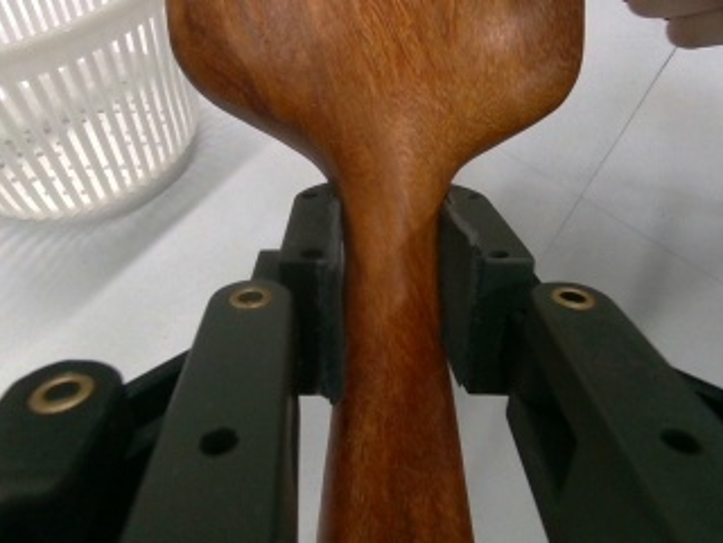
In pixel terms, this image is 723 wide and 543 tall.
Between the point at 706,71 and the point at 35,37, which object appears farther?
the point at 706,71

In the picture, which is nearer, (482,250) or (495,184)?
(482,250)

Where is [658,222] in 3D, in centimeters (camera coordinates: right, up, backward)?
(17.6, 2.9, -29.2)

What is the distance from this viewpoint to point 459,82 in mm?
97

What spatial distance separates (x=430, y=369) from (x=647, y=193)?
0.275 meters

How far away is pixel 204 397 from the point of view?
0.058 metres

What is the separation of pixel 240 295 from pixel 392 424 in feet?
0.115

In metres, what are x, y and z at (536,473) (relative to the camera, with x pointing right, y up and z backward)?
(0.027, -0.031, -0.076)

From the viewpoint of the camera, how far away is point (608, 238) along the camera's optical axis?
0.279 m

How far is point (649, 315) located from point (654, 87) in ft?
0.682

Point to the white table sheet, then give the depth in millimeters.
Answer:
[10,340], 197 millimeters

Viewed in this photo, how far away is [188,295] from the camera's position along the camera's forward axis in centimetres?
22.0

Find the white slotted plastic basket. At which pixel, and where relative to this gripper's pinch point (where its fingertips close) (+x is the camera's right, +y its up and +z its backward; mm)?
[44, 102], offset (-115, 55, -62)

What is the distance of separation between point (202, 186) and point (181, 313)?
0.239 ft

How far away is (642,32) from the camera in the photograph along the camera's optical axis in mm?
408

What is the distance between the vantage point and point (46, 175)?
0.649 feet

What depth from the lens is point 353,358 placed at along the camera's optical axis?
0.094 meters

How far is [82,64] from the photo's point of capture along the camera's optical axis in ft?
0.571

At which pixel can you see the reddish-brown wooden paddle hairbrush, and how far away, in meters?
(382, 91), 0.094 meters

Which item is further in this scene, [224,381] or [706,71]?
[706,71]
